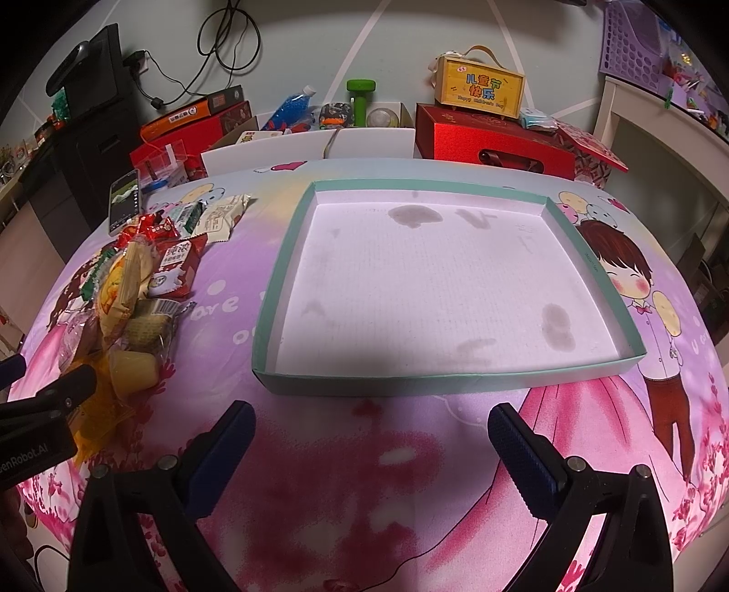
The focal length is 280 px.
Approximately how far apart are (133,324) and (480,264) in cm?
32.3

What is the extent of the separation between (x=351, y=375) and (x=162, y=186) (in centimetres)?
61.9

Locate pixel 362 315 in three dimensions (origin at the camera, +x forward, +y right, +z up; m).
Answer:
(0.208, -0.005, 0.005)

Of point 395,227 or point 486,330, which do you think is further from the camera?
point 395,227

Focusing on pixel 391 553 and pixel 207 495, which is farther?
pixel 391 553

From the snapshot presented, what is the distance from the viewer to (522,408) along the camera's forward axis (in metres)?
0.161

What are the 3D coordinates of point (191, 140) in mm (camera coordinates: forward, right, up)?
(464, -425, 434)

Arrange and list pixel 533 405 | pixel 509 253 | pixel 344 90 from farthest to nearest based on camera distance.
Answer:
pixel 344 90 > pixel 509 253 > pixel 533 405

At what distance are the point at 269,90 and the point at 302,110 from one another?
15.0 cm

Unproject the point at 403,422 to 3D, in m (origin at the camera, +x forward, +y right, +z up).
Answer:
(0.160, 0.021, -0.061)

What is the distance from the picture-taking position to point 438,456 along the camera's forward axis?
14.7 centimetres

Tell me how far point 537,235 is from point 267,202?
333mm

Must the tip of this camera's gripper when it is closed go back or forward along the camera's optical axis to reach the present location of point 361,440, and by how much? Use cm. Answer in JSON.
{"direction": "forward", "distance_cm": 2.5}

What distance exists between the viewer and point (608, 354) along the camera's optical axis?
177 millimetres

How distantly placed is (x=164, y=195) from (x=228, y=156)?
0.473ft

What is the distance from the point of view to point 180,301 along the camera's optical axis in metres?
0.225

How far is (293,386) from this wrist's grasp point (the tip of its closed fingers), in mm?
57

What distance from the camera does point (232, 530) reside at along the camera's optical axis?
118mm

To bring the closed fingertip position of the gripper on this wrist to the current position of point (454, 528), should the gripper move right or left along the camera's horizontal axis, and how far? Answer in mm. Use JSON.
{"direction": "right", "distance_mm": 46}

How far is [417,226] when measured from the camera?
273 millimetres

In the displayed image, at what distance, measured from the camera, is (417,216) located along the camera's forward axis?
0.935 feet

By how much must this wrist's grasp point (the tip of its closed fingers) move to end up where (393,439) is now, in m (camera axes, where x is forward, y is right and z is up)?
(0.025, 0.013, -0.033)

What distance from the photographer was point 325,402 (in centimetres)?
17.0

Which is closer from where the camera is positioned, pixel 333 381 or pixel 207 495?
pixel 207 495

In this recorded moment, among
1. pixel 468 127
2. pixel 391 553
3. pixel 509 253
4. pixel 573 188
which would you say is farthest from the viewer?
pixel 468 127

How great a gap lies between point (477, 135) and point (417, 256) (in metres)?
0.380

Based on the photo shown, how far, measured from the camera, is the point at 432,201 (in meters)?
0.299
